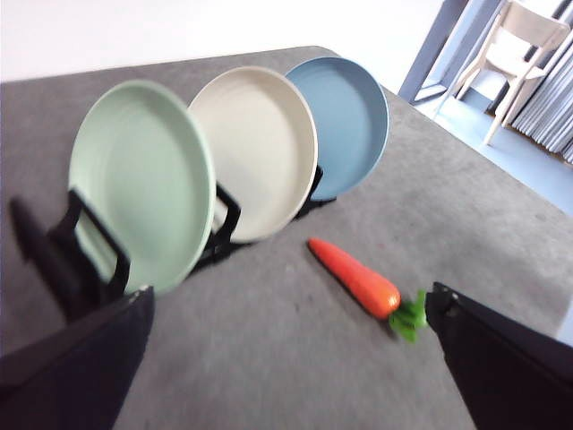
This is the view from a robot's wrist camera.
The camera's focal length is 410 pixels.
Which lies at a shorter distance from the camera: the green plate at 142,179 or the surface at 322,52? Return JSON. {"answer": "green plate at 142,179"}
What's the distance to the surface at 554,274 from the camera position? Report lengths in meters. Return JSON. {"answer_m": 0.662}
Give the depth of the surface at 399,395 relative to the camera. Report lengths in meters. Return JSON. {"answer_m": 0.432}
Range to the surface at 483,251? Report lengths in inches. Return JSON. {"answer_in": 25.6}
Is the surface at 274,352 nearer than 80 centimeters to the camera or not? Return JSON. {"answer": true}
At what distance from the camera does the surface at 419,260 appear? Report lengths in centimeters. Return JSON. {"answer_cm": 59.1}
